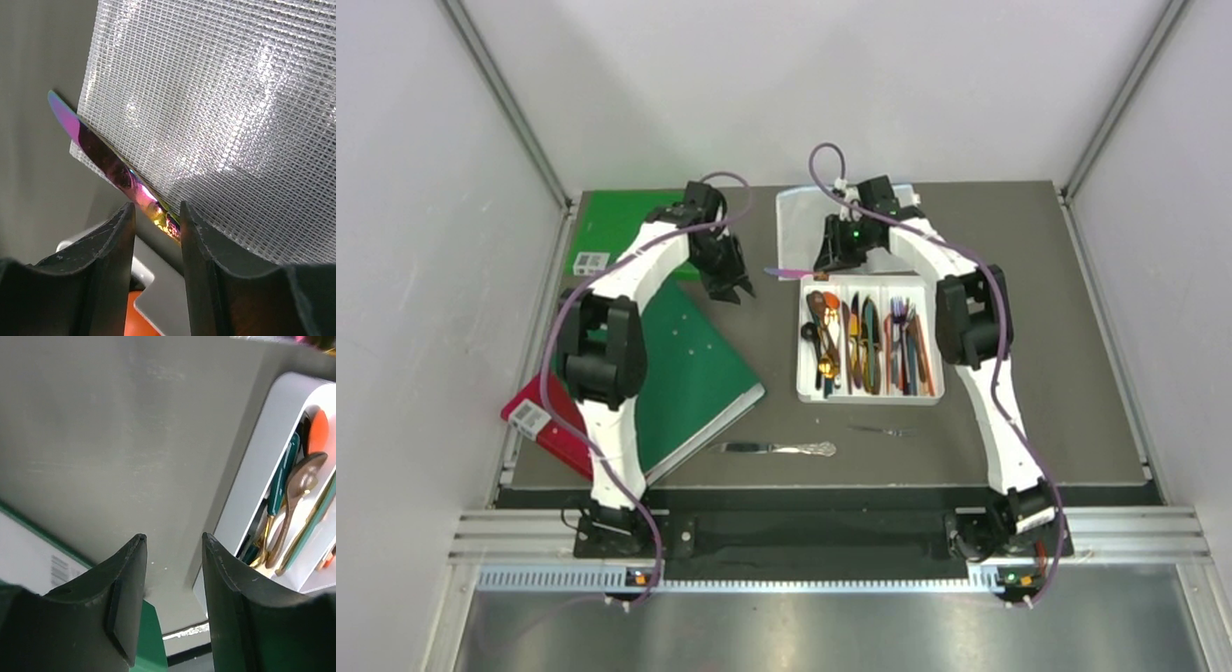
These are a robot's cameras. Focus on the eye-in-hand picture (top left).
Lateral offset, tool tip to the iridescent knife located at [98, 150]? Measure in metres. 0.038m to the left, approximately.
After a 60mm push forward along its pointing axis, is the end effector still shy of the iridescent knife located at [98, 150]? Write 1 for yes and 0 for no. 0
